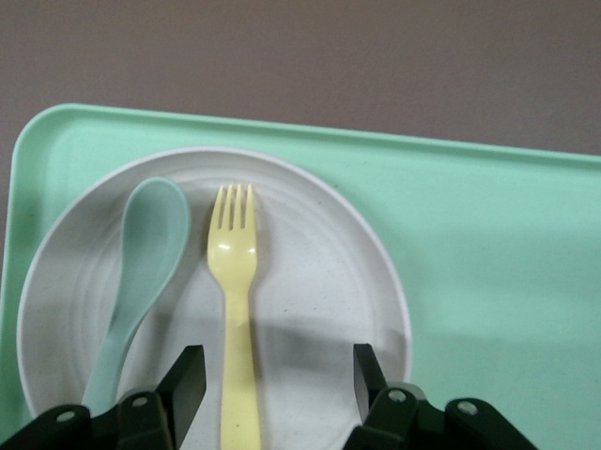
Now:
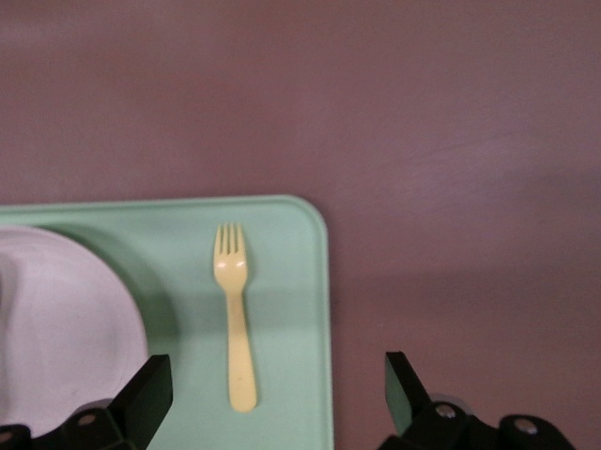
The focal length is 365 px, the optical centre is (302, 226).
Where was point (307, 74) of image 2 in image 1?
out of view
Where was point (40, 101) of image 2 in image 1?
out of view
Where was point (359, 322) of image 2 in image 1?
out of view
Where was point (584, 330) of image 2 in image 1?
out of view
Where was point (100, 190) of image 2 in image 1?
[370, 131]
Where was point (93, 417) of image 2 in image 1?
on the gripper
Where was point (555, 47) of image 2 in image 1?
out of view
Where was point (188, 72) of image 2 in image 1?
out of view
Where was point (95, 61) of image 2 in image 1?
out of view
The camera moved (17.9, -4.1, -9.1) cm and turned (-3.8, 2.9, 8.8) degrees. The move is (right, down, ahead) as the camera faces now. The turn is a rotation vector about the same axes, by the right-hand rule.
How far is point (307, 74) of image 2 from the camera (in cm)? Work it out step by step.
Match in image 1: out of view, so can't triangulate
Depth by eye ≈ 28.0 cm
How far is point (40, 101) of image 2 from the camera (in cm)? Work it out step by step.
Match in image 1: out of view, so can't triangulate
Depth by eye ≈ 28.2 cm
